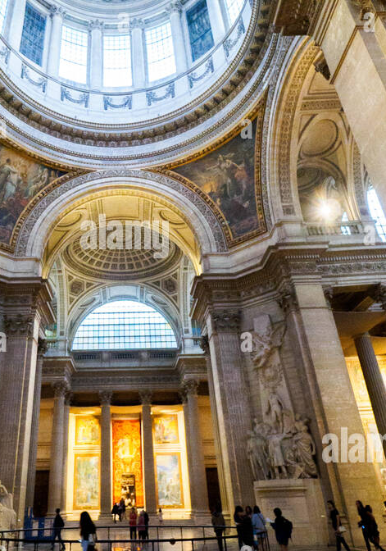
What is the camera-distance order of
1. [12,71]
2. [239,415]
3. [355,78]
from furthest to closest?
[12,71] > [239,415] > [355,78]

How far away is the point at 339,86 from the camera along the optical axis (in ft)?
26.0

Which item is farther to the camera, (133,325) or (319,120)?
(133,325)

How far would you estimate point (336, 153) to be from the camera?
19266mm

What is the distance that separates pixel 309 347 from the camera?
15076 millimetres

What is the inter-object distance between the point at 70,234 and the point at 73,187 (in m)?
4.13

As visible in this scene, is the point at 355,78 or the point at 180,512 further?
the point at 180,512

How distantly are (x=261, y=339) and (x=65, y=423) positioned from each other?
1483 centimetres

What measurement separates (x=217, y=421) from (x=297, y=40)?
511 inches

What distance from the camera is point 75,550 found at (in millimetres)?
13439

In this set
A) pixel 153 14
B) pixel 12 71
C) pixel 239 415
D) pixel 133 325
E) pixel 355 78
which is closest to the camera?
pixel 355 78

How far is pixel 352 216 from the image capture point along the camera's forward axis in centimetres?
1870

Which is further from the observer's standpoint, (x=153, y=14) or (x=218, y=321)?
(x=153, y=14)

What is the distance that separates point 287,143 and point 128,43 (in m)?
13.5

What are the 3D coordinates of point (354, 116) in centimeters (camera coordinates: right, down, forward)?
(233, -236, 750)

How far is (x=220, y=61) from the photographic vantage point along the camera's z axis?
21.1 meters

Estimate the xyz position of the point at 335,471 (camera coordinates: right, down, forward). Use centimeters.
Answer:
(371, 526, 1351)

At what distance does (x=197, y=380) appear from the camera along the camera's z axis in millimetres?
27340

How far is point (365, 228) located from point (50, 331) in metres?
18.4

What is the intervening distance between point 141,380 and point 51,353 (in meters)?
5.85

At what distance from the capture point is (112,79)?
24.5 metres

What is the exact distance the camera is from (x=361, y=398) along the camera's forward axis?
23.1 meters

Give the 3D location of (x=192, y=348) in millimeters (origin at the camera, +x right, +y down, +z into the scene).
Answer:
(-239, 4270, 28321)
